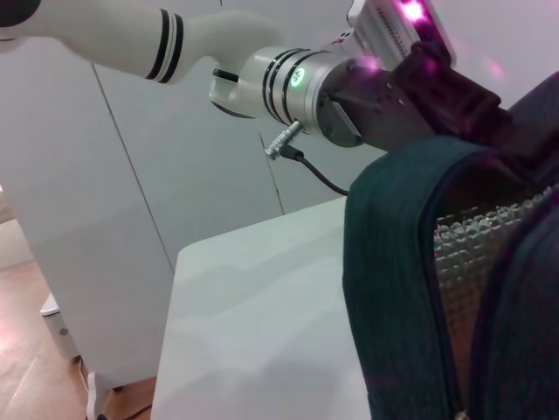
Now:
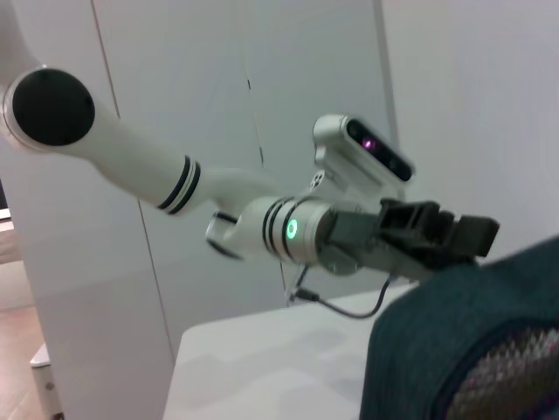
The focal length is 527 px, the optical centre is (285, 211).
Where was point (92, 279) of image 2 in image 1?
[85, 221]
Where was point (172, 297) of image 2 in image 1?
[169, 229]
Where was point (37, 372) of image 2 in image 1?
[49, 320]
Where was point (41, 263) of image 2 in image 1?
[31, 211]
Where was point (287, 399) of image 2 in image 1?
[294, 296]
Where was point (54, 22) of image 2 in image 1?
out of view
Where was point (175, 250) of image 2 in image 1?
[165, 182]
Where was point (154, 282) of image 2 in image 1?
[148, 216]
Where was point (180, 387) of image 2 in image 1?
[183, 300]
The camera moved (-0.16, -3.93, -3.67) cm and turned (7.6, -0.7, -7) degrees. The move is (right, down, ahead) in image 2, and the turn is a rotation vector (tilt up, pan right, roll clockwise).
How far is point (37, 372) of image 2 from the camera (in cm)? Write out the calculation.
Same point in image 1: (49, 320)
Lens distortion: small
With the camera's turn undone = (49, 320) rotated by (-7.6, 0.7, 7) degrees = (33, 364)
Parallax in y = 364 − 372 = -8 px, too small to triangulate
Depth by eye ≈ 210.8 cm
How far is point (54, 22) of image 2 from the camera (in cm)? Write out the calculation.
Same point in image 1: out of view, so can't triangulate
Depth by eye ≈ 141.0 cm
